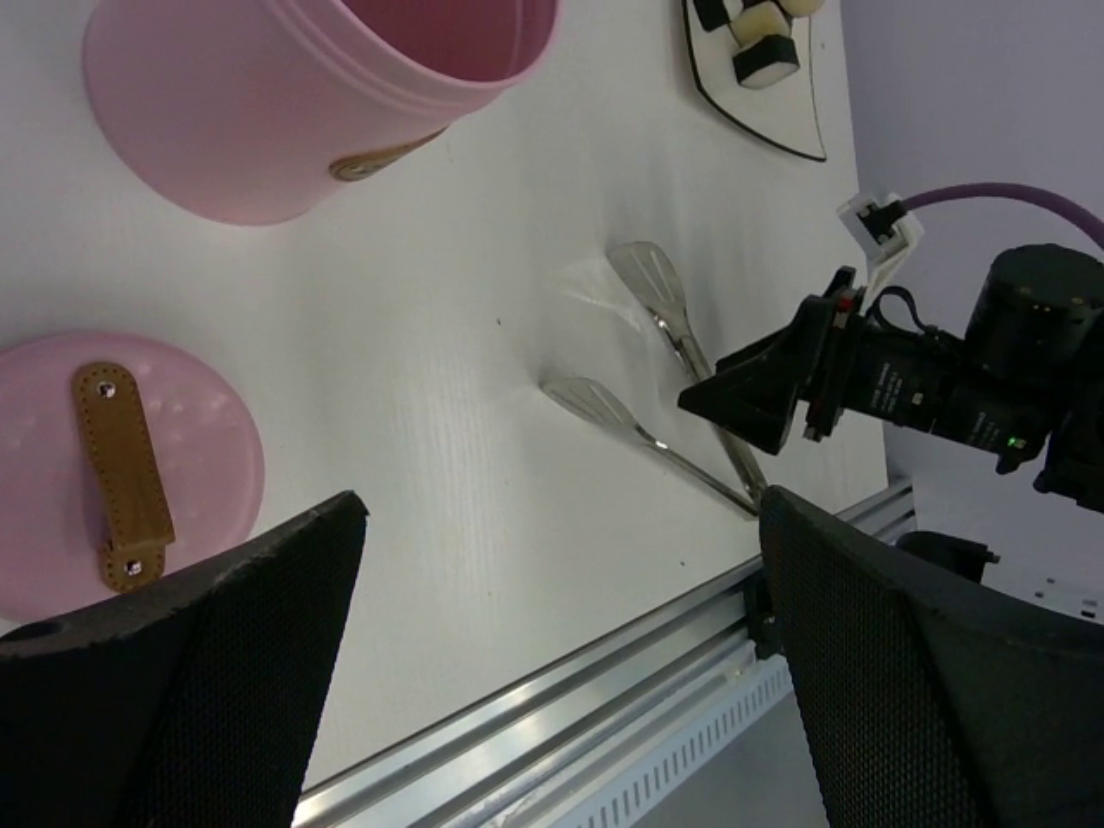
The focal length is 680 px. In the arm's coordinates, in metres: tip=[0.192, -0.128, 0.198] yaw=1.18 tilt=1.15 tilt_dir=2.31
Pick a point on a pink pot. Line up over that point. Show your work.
Pink pot: at (247, 107)
Where the gripper would land: (261, 494)
Error right in the image ~ -0.037 m
Error up in the image ~ 0.119 m
Image right, in the arm's axes = (cos(yaw), sin(yaw)) = (cos(1.18), sin(1.18)) = (0.381, 0.925)
Image up, in the arm's axes = (-sin(yaw), cos(yaw)) = (-0.925, 0.381)
Move = error right * image right + error up * image up = -0.037 * (0.381, 0.925) + 0.119 * (-0.925, 0.381) = (-0.124, 0.011) m
New position = tip + move = (0.192, -0.128) + (-0.124, 0.011) = (0.068, -0.117) m
Distance to move = sqrt((-0.124)**2 + 0.011**2) = 0.124 m
Lined up to begin with (within 0.02 m)? 0.124 >= 0.02, so no
